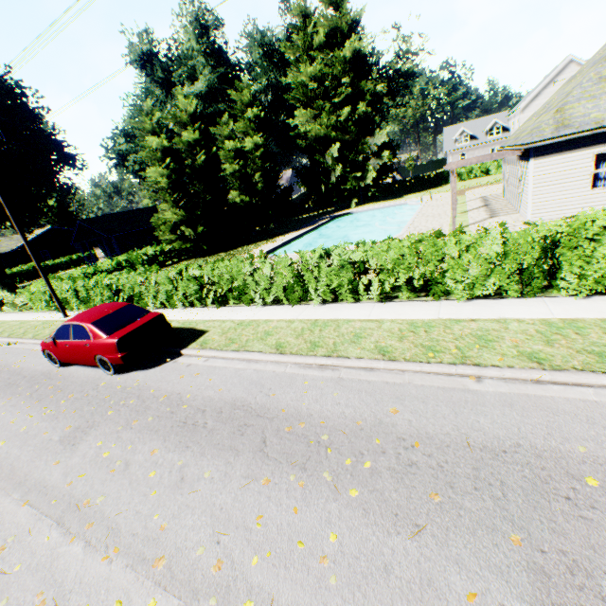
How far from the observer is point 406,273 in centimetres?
847

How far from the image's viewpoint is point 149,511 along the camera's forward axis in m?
4.27

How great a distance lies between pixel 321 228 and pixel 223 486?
2960 cm

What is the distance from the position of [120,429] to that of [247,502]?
366 cm

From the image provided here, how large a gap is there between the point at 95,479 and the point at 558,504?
6.53m

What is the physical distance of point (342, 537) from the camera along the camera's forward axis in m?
3.43

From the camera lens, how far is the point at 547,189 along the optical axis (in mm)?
13586

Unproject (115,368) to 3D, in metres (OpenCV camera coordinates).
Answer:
(-5.24, 1.84, 8.48)

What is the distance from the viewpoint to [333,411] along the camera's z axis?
536 centimetres

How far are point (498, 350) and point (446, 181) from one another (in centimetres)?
4451

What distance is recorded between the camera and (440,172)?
42719mm

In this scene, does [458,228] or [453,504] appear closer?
[453,504]

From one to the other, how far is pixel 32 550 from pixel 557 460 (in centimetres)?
694

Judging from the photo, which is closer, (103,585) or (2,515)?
(103,585)

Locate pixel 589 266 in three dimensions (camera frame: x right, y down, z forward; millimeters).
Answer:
(6266, -798, 6629)

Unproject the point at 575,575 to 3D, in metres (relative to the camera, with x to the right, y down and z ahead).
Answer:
(2.45, 2.45, 2.73)

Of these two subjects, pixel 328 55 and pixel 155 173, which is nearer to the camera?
pixel 155 173

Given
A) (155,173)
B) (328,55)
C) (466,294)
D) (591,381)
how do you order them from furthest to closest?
(328,55) > (155,173) > (466,294) > (591,381)

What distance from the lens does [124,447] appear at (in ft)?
18.6

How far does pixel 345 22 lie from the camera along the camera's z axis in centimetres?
3334

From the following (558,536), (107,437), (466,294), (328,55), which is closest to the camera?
(558,536)

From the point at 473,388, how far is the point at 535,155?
44.3 feet

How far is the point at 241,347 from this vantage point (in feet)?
27.1
